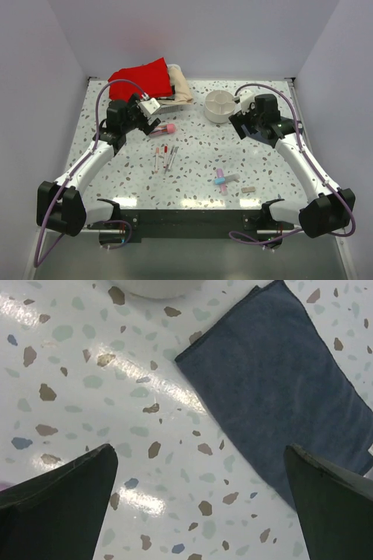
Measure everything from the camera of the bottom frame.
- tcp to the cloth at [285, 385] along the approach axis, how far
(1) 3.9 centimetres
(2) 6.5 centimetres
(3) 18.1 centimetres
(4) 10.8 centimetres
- 3
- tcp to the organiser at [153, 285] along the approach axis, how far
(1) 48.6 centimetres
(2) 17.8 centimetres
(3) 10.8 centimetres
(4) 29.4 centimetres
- 2
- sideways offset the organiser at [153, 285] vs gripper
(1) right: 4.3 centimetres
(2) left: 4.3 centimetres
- 2
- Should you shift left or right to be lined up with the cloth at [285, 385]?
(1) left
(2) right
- 2
